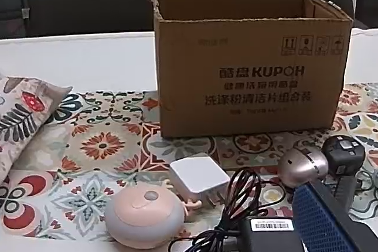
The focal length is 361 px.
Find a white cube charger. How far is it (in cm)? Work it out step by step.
Location: (198, 179)
Edges: (169, 177), (230, 179)
Apparent size = √((230 − 169)² + (179 − 177)²) = 61 px
Real size ≈ 6.1 cm
Depth = focal length × real size / apparent size = 361 × 6.1 / 61 = 36.1 cm
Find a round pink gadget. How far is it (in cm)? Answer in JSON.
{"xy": [145, 217], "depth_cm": 28.5}
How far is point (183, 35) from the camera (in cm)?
36.5
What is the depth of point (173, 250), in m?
0.28
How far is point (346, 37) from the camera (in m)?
0.36
